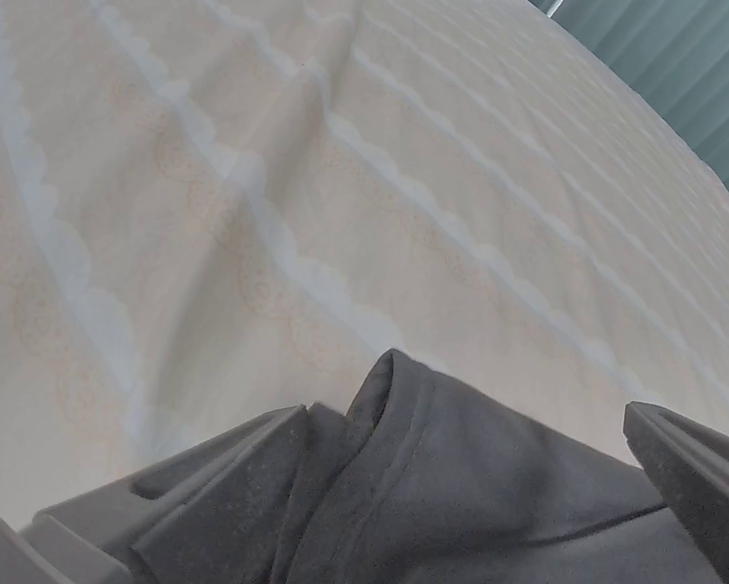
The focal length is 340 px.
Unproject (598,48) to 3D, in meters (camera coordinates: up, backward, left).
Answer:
(0.972, -0.939, -0.883)

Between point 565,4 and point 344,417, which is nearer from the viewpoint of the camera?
point 344,417

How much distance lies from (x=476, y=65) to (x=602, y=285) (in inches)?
10.62

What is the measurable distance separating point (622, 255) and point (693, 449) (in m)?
0.24

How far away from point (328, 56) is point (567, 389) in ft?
0.82

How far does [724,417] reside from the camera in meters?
0.18

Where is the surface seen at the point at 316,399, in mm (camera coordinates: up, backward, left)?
(-37, -121, 17)

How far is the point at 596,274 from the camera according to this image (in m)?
0.21

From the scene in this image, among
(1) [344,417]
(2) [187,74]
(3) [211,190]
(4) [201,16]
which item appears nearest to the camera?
(1) [344,417]

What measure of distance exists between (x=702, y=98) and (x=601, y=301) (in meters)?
1.48

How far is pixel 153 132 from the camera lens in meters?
0.14

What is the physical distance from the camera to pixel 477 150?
226 mm

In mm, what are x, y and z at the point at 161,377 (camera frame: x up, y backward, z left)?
(-28, -108, 66)

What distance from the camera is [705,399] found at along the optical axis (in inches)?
7.24

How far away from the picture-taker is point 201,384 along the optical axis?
0.368ft

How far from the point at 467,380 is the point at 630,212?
290mm

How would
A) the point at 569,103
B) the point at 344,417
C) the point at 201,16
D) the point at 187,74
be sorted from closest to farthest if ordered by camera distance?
1. the point at 344,417
2. the point at 187,74
3. the point at 201,16
4. the point at 569,103

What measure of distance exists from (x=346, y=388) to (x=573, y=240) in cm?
19.5

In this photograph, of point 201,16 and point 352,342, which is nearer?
point 352,342

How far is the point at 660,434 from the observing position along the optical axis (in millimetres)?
61

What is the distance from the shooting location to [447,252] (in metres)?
0.17

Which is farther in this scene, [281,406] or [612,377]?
[612,377]

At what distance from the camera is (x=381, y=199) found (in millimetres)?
173
